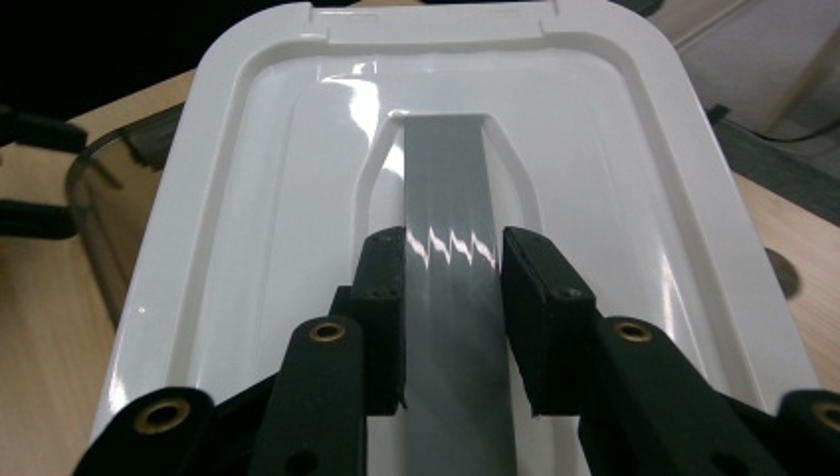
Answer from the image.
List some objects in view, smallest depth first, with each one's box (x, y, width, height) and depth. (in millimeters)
white plastic lid container: [93, 0, 725, 474], 151 mm
dark transparent container: [65, 105, 117, 220], 232 mm

